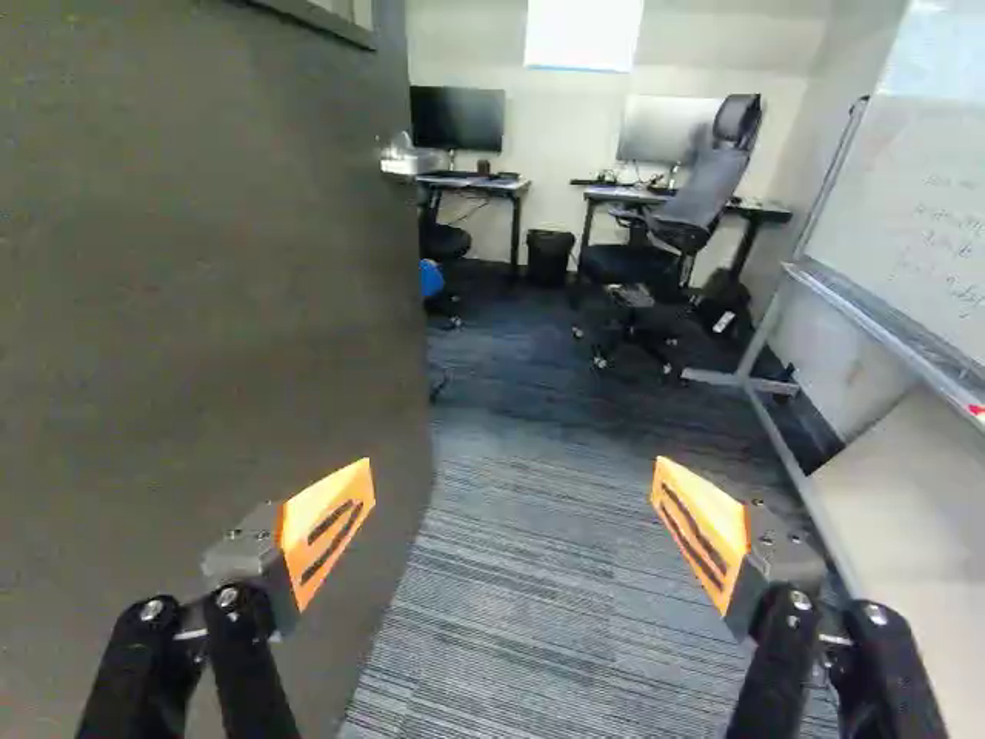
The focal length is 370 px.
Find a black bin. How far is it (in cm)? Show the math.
Position in the image: (547, 259)
Edge pixels: (528, 258), (568, 258)
Size in pixels = 568 − 528 = 40 px
True size ≈ 31.6 cm
Depth = focal length × true size / size in pixels = 370 × 31.6 / 40 = 292.3 cm
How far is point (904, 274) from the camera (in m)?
0.966
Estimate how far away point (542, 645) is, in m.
0.914
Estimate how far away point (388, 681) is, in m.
0.838
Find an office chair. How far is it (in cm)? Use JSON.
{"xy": [711, 185], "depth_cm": 166.2}
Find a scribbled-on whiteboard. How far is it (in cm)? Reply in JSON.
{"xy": [914, 202], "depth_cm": 95.2}
